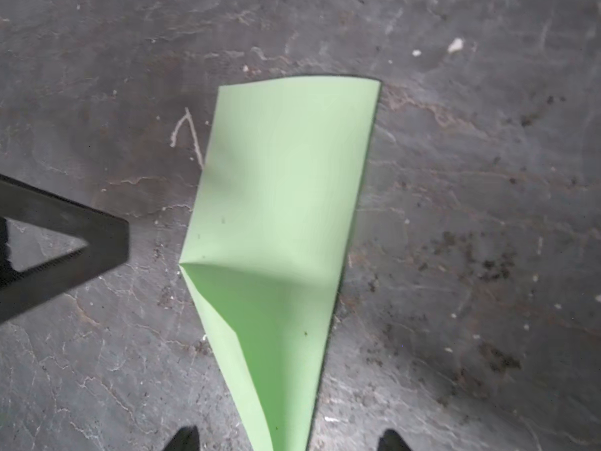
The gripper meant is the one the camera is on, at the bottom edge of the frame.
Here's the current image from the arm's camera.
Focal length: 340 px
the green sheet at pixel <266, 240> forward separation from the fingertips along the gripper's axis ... 102mm
